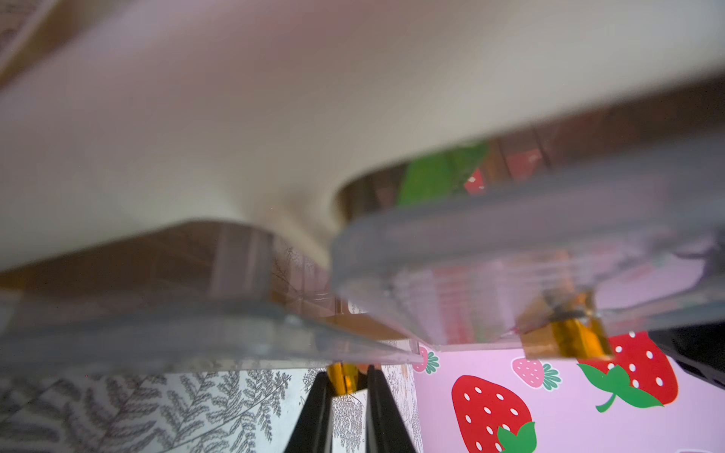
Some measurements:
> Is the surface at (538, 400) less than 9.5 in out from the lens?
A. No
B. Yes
A
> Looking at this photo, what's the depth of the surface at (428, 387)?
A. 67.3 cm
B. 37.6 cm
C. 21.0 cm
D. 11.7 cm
A
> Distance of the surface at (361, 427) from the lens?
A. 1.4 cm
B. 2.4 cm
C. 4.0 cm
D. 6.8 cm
D
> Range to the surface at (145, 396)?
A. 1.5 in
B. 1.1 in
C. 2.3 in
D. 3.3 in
D
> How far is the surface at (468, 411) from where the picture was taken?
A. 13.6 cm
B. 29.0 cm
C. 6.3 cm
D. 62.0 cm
D
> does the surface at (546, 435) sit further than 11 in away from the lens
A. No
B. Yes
B
